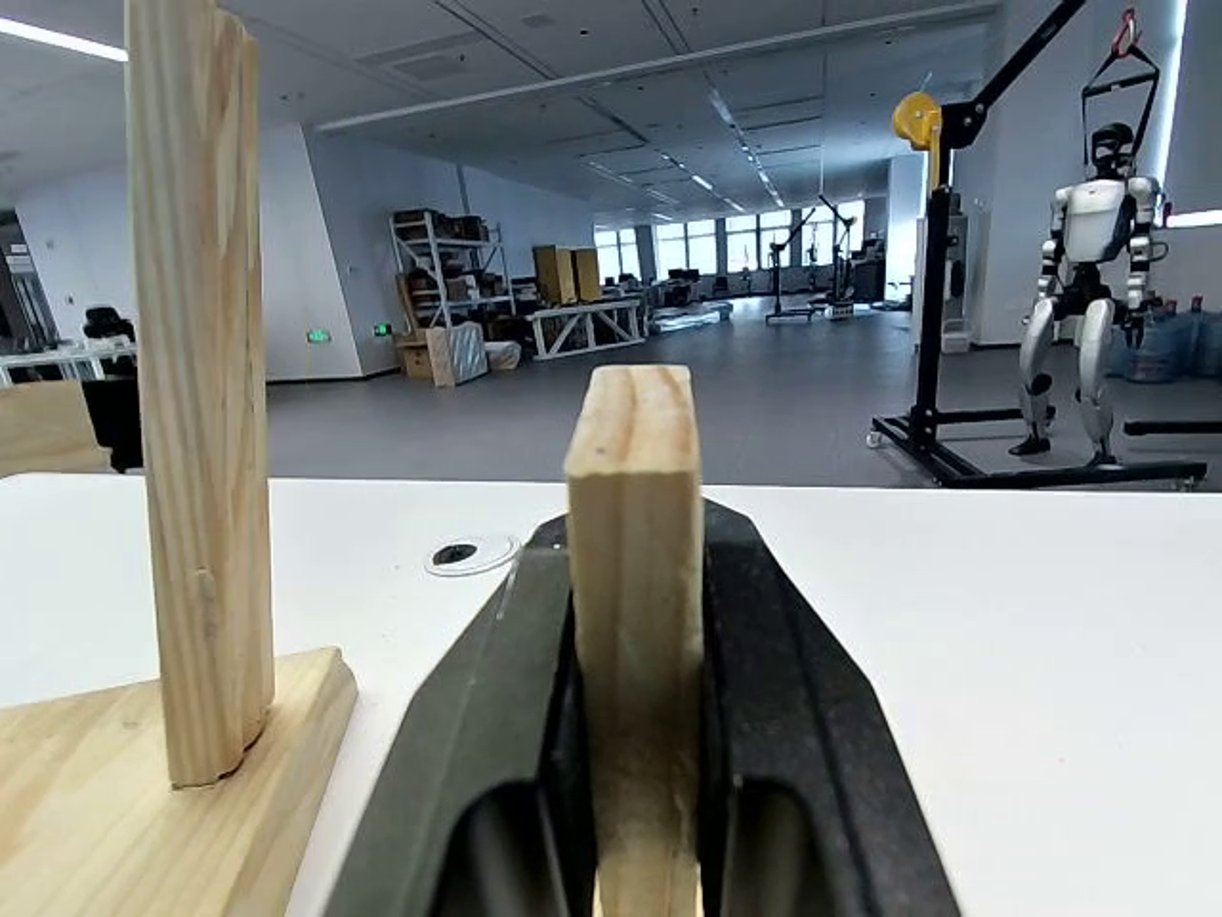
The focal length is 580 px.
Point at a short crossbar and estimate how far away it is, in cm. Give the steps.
Location: (634, 575)
Edge pixels: (575, 640), (701, 640)
Apparent size = 701 - 575 = 126 px
Real size ≈ 1.3 cm
Depth = focal length × real size / apparent size = 580 × 1.3 / 126 = 6.0 cm
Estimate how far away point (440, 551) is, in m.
0.315
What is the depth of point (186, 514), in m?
0.145
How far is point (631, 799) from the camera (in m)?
0.065
